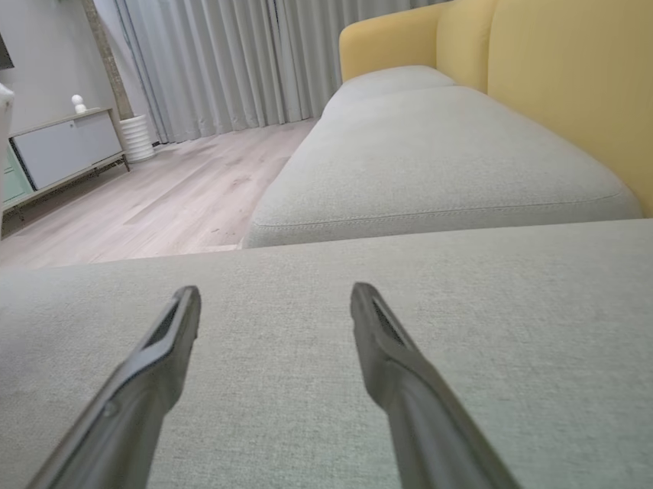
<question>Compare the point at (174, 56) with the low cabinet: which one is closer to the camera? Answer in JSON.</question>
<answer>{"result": "low cabinet"}</answer>
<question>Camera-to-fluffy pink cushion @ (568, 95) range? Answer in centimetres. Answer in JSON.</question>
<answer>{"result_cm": null}</answer>
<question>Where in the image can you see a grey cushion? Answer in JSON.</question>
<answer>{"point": [468, 342]}</answer>
